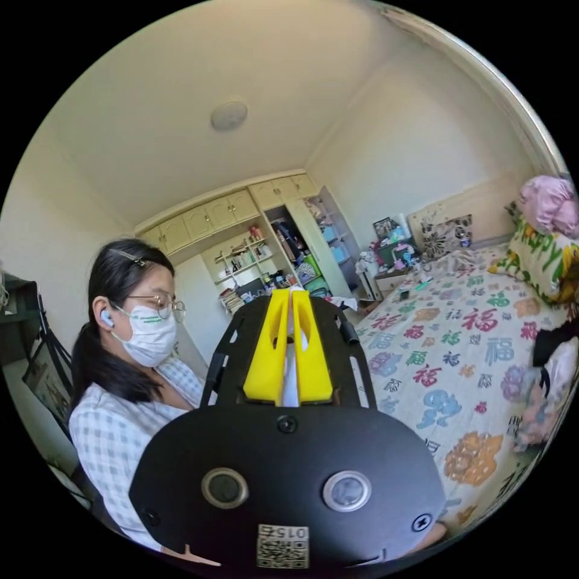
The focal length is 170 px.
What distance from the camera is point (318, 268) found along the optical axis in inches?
114.08

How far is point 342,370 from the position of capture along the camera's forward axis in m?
0.066

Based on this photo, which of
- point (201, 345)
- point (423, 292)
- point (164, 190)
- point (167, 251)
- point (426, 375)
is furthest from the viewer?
point (201, 345)

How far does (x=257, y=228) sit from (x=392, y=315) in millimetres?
2757

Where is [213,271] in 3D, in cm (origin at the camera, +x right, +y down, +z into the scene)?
(-141.5, -42.5, 294.3)

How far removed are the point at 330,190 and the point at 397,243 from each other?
1701mm

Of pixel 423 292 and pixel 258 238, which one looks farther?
pixel 258 238

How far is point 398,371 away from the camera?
2.054 feet

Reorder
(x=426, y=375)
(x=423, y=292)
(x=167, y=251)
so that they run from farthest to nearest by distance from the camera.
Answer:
1. (x=167, y=251)
2. (x=423, y=292)
3. (x=426, y=375)

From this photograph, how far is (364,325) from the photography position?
48.99 inches

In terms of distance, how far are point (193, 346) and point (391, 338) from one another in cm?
305.0

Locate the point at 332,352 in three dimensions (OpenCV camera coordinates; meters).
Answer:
(0.019, 0.026, 0.074)

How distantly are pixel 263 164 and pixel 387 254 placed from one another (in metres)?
2.381

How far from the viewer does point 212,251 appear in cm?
294.9

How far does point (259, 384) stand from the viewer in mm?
62

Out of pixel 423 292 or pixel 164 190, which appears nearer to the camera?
pixel 423 292

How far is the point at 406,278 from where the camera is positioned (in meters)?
1.559

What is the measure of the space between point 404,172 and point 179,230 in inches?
131.60

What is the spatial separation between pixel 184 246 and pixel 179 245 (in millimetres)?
91

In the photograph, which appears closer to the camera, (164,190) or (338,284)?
(164,190)

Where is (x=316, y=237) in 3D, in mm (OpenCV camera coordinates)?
(461, -1006, 2899)

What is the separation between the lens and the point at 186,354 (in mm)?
2246

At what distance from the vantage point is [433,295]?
99.4cm
